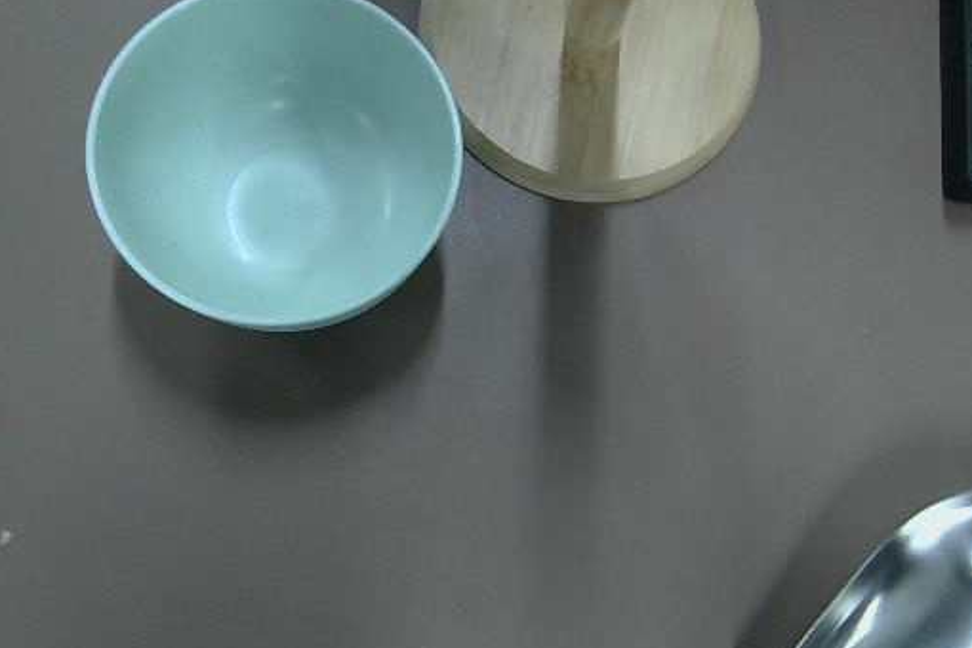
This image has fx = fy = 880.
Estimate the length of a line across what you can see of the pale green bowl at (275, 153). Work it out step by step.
True size ≈ 13.3 cm
Edges: (86, 160), (462, 160)
Size in pixels = 462 − 86 = 376 px
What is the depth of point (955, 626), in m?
0.340
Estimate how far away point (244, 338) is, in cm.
36.3
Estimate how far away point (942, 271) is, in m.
0.384
